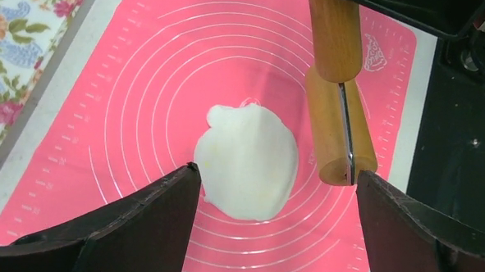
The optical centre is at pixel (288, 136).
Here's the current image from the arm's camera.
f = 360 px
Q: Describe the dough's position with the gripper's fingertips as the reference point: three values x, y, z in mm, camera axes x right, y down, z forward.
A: (-33, -3, 170)
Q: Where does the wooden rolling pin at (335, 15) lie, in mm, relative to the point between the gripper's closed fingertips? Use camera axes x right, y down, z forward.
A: (29, -79, 31)
